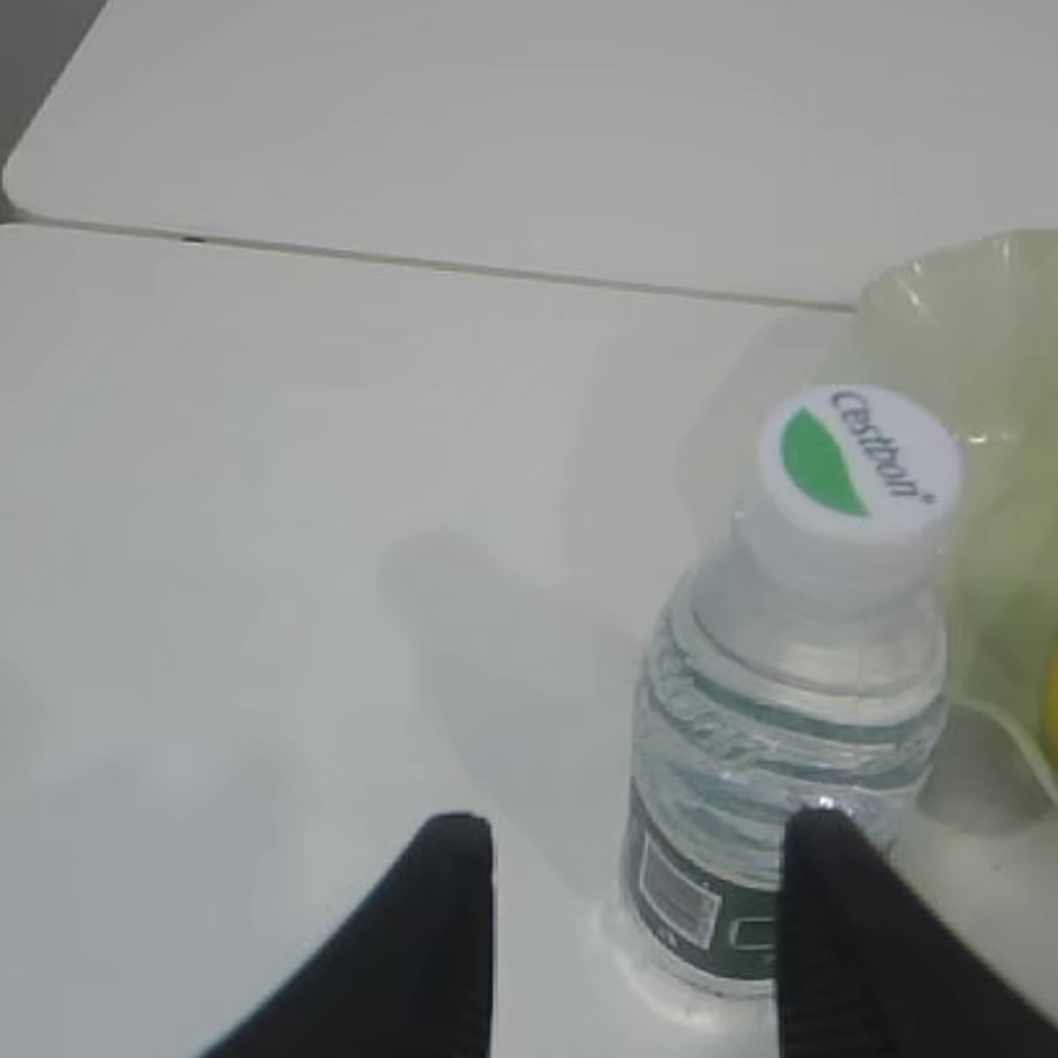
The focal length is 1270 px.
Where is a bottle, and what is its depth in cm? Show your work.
Location: (793, 682)
Edges: (649, 647), (938, 733)
Apparent size = √((938 − 649)² + (733 − 647)²) = 302 px
Physical size ≈ 5.6 cm
Depth = focal length × physical size ÷ apparent size = 1270 × 5.6 ÷ 302 = 23.5 cm
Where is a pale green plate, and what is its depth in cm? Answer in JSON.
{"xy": [1051, 341], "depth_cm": 41.9}
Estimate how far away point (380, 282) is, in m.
0.471
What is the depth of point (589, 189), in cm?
50.9
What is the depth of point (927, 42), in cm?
57.9
